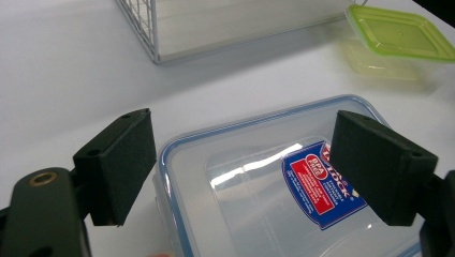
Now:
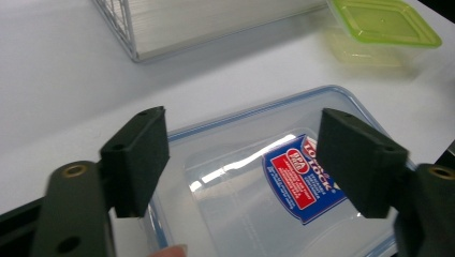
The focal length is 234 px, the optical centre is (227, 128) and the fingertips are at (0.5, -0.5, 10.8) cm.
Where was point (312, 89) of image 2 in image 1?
[330, 97]
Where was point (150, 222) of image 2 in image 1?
[172, 218]
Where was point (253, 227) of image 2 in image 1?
[272, 229]
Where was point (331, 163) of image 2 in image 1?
[348, 167]
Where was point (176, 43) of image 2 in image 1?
[197, 47]
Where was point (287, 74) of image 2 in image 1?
[303, 82]
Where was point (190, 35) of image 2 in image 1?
[210, 40]
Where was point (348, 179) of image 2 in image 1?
[369, 185]
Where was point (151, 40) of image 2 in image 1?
[173, 43]
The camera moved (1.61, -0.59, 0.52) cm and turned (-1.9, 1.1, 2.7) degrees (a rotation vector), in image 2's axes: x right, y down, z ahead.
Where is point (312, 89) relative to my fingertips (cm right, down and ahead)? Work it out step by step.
Match in image 1: (330, 97)
Lens distortion: small, but the parallax is too slight for a reliable depth
Depth ~ 30.0 cm
Right of the camera = (x - centre x) * depth / focal length = (312 - 227) * 30.0 / 234 = 10.9 cm
Down from the camera = (y - centre y) * depth / focal length = (89 - 128) * 30.0 / 234 = -5.0 cm
Offset = (right, down, depth) - fingertips = (10.9, -5.0, 30.0) - (0.5, -0.5, 10.8) = (10.4, -4.5, 19.2) cm
Would closing now pinch that exact spot? no
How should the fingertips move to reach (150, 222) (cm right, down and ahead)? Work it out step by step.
Match in image 1: (172, 218)
Lens distortion: small
With the camera's turn undone = (172, 218) rotated by (1.9, -1.1, -2.7) degrees = (172, 212)
Shift in x = 172 - 150 = 22 px
Pixels from centre = 172 - 227 = -55 px
Depth = (focal length * move right - pixels from centre * move ahead) / shift = (234 * 1.61 - (-55) * 0.52) / 22 = (376.74 - (-28.6)) / 22 = 405.34 / 22 = 18.4 cm
Right of the camera = (x - centre x) * depth / focal length = (150 - 227) * 18.4 / 234 = -6.1 cm
Down from the camera = (y - centre y) * depth / focal length = (222 - 128) * 18.4 / 234 = 7.4 cm
Offset = (right, down, depth) - fingertips = (-6.1, 7.4, 18.4) - (0.5, -0.5, 10.8) = (-6.6, 7.9, 7.6) cm
Would closing now pinch that exact spot? no
